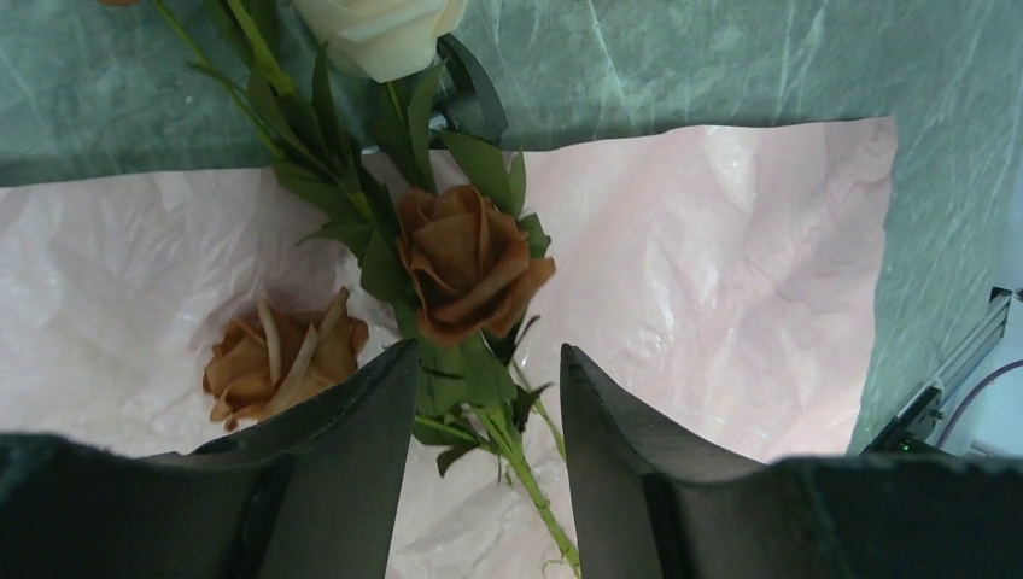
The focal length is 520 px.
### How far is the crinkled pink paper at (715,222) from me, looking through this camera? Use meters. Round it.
Estimated at 0.27 m.

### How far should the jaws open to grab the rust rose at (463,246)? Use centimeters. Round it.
3 cm or so.

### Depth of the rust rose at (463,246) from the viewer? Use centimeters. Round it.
15 cm, roughly.

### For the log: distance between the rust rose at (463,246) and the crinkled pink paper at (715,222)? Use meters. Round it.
It comes to 0.17 m.

